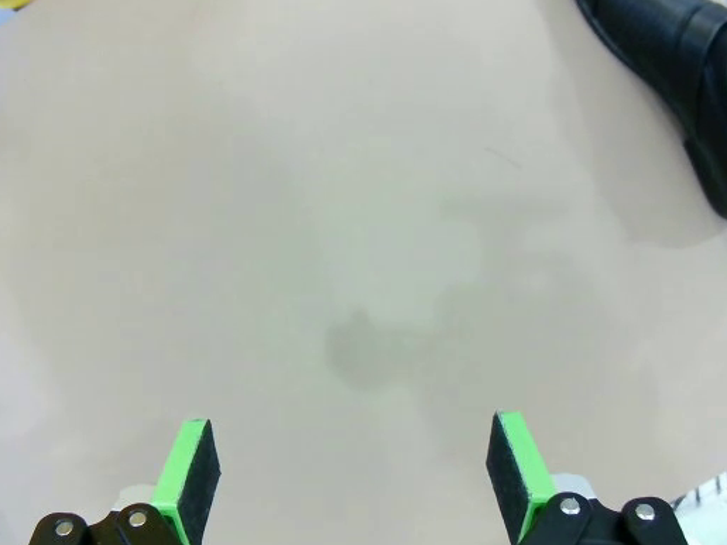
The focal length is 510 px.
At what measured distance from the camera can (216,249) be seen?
350mm

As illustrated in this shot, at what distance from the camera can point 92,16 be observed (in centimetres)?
35.9

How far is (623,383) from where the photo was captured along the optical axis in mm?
330

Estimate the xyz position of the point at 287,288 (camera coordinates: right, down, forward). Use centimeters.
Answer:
(-5.2, 1.1, 34.7)

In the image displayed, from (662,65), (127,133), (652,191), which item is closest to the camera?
(662,65)

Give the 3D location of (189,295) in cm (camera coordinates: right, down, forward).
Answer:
(-12.4, 1.6, 35.2)

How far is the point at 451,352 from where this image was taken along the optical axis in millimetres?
339

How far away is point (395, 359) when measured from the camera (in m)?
0.34

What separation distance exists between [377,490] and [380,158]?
0.761 ft

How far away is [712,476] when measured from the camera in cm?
32.3

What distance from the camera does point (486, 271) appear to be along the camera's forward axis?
1.108 ft

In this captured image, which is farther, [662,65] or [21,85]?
[21,85]

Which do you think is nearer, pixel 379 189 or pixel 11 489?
pixel 379 189

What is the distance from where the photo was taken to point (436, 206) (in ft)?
1.11

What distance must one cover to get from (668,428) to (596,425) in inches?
2.50

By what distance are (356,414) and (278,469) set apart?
0.234ft

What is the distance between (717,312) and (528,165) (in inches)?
7.38

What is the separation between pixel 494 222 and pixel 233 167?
0.607ft

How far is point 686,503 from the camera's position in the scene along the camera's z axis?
1.455 ft

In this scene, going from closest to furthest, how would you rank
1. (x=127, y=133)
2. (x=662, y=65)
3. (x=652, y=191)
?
1. (x=662, y=65)
2. (x=652, y=191)
3. (x=127, y=133)

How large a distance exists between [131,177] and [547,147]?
0.30 meters

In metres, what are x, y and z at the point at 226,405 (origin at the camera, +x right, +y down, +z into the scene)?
(-0.098, 0.095, 0.350)
